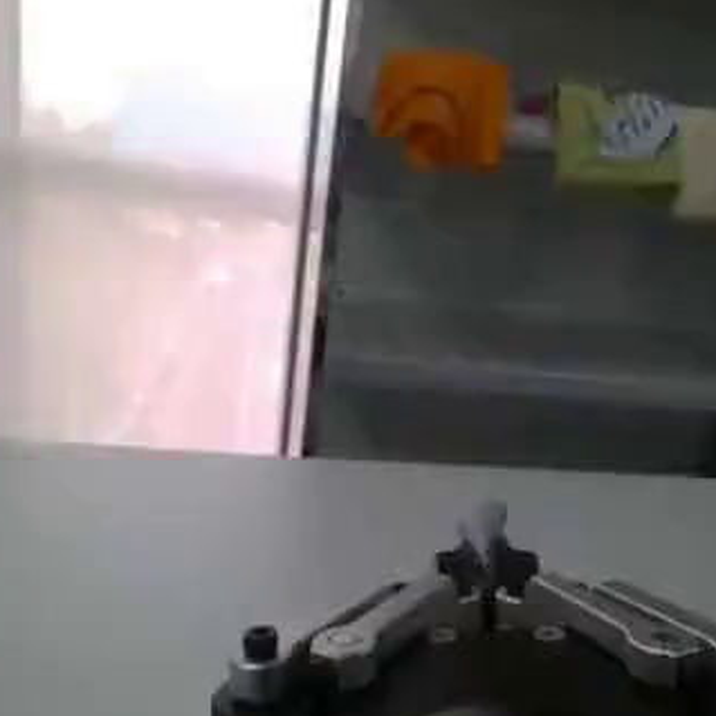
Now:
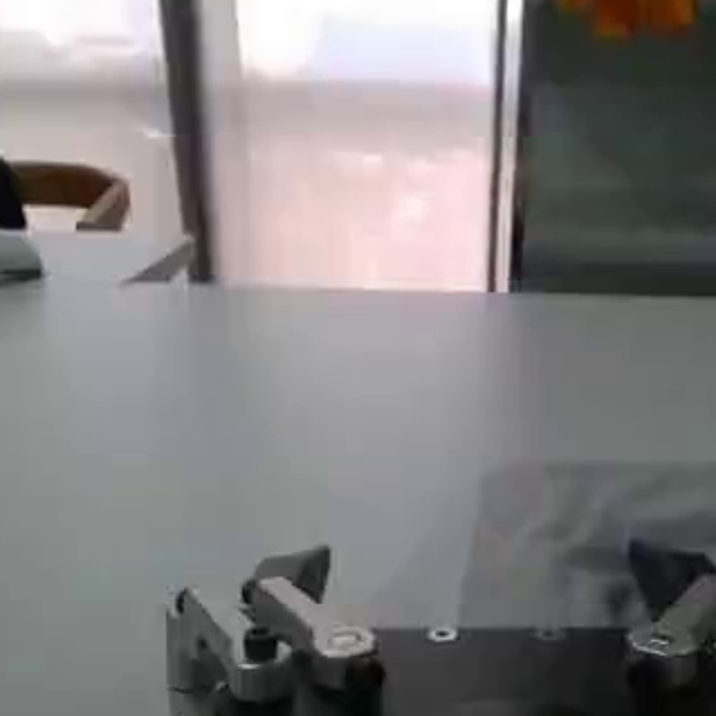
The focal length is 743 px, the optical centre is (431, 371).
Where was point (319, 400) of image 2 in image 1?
[43, 633]
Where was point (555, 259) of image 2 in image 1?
[359, 383]
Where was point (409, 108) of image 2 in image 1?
[212, 198]
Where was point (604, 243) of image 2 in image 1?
[406, 366]
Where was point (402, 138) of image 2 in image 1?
[203, 227]
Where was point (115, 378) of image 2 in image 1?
out of view
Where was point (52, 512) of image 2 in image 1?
out of view
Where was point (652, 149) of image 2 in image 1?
[455, 269]
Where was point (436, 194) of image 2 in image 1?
[235, 288]
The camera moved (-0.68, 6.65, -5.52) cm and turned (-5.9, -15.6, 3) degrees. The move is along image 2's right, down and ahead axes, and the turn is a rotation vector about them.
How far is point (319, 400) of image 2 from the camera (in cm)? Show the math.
In image 1: (43, 633)
Lens distortion: small
Corrected for the turn = (43, 633) rotated by (5.9, 15.6, -3) degrees = (291, 542)
Shift in y = 542 - 400 = 142 px
Pixels from centre = 542 - 371 = 171 px
Depth = (focal length * move down - pixels from centre * move ahead) / shift = (743 * 6.65 - 171 * (-5.52)) / 142 = (4940.95 - (-943.92)) / 142 = 5884.87 / 142 = 41.4 cm
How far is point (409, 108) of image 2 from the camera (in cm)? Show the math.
In image 1: (212, 198)
Lens distortion: small
Corrected for the turn = (212, 198) rotated by (5.9, 15.6, -3) degrees = (407, 131)
Shift in y = 131 - 108 = 23 px
Pixels from centre = 131 - 371 = -240 px
Depth = (focal length * move down - pixels from centre * move ahead) / shift = (743 * 6.65 - (-240) * (-5.52)) / 23 = (4940.95 - 1324.8) / 23 = 3616.15 / 23 = 157.2 cm
